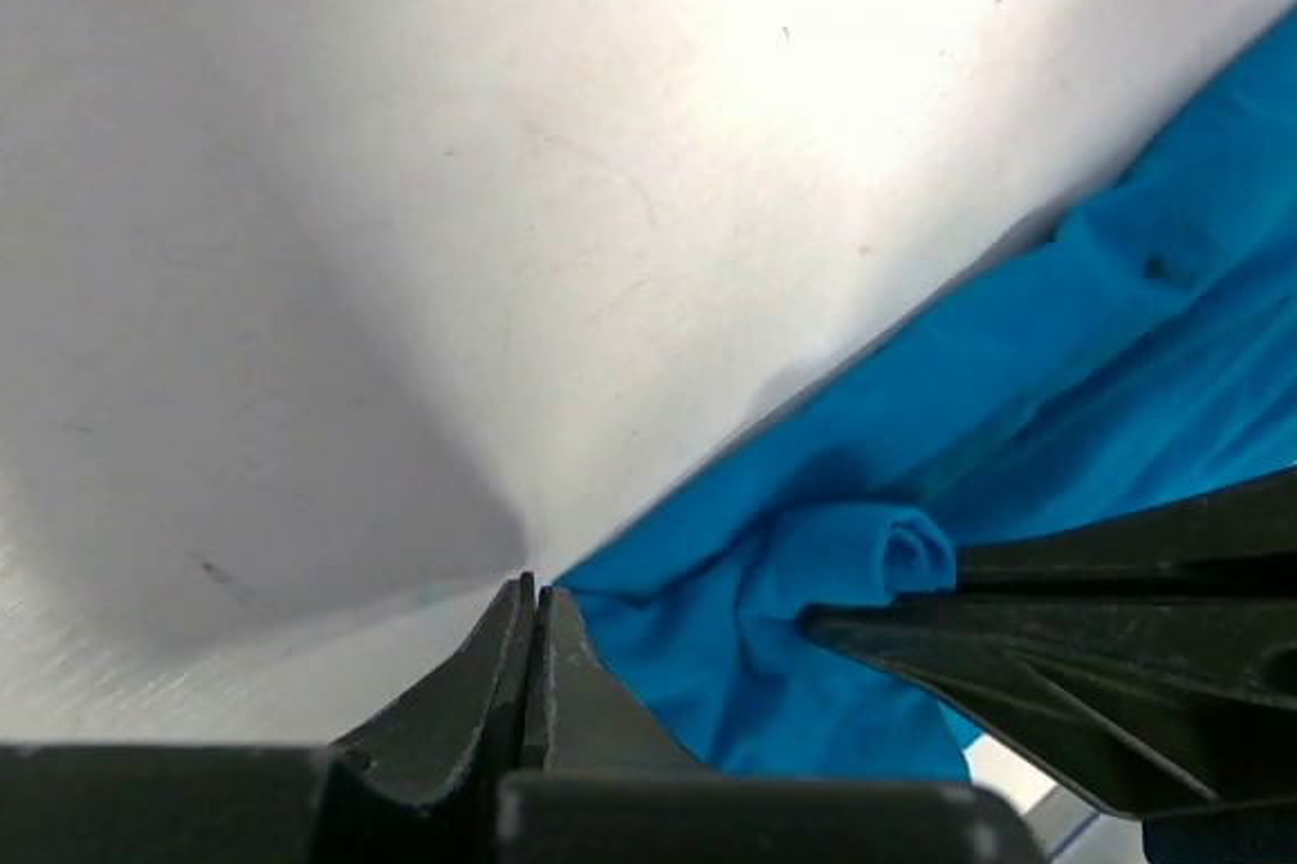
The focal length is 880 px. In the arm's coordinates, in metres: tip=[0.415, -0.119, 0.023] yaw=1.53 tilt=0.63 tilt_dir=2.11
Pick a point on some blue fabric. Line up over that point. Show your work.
Blue fabric: pixel (1109, 375)
Where the gripper would land: (508, 567)
Gap right in the image ≈ 0.151 m
Gap up in the image ≈ 0.011 m
Image right, in the arm's axes = (cos(yaw), sin(yaw)) = (cos(1.53), sin(1.53)) = (0.041, 0.999)
Image up, in the arm's axes = (-sin(yaw), cos(yaw)) = (-0.999, 0.041)
Move = gap right * image right + gap up * image up = 0.151 * (0.041, 0.999) + 0.011 * (-0.999, 0.041) = (-0.005, 0.151) m
New position = tip + move = (0.415, -0.119) + (-0.005, 0.151) = (0.410, 0.032) m
Length of the move = sqrt((-0.005)^2 + 0.151^2) = 0.151 m
Lined up before moving (within 0.02 m)? 0.151 >= 0.02, so no
